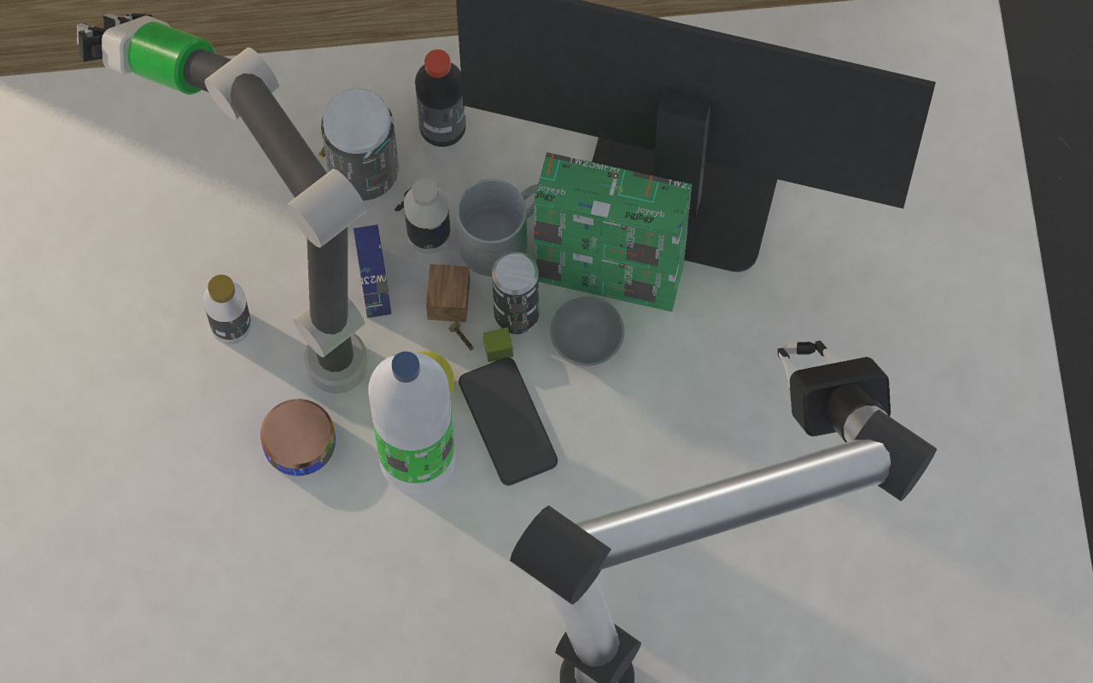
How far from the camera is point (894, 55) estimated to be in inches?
153.15

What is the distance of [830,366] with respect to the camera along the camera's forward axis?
3326mm

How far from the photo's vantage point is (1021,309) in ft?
12.377

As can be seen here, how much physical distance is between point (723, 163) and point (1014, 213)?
1.217 feet

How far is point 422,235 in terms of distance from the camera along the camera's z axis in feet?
12.295

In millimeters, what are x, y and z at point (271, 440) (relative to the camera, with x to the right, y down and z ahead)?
(-316, 114, 3680)

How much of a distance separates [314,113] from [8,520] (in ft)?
2.019

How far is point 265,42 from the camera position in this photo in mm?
4237

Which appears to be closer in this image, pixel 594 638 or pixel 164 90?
pixel 594 638

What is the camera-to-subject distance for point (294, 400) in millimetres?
3698

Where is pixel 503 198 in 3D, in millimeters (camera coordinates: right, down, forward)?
(-51, -168, 3763)

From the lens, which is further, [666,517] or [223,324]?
[223,324]

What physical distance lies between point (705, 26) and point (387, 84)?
0.394 meters

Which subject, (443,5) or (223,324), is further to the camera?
(443,5)

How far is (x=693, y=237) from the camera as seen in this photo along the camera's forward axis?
3.795 m

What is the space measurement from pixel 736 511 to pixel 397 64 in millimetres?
1043

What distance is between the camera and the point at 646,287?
3719 mm
